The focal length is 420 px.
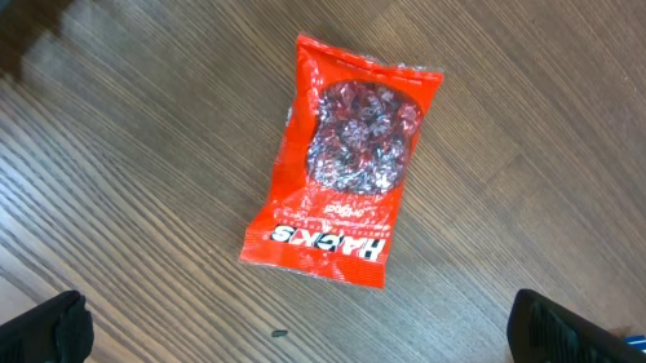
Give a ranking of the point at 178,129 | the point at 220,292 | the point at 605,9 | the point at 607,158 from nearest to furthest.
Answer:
the point at 178,129 → the point at 220,292 → the point at 605,9 → the point at 607,158

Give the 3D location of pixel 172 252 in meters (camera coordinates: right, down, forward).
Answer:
(-0.110, 0.052, 0.303)

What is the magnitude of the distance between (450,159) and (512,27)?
0.366 feet

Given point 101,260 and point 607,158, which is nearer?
point 101,260

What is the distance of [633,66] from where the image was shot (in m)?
0.359

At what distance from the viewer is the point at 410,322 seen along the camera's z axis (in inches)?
14.34

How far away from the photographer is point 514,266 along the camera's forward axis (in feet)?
1.234

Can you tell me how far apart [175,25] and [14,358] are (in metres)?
0.244

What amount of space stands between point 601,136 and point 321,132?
257mm

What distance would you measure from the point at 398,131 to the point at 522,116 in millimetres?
124

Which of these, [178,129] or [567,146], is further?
[567,146]

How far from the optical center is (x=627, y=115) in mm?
368

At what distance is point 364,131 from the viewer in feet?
0.923

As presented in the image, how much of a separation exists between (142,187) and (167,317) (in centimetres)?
10.2

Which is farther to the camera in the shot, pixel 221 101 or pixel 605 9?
pixel 605 9

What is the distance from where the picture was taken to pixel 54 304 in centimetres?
8.2

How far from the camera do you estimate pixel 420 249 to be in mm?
350

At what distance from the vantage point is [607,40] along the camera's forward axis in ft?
1.141

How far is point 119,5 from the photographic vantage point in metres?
0.258

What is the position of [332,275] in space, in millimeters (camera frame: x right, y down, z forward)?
(6, 71, 319)

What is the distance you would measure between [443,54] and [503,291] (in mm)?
212

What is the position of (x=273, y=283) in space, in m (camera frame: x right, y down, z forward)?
(-0.039, 0.079, 0.327)

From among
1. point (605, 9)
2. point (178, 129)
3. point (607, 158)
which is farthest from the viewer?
point (607, 158)
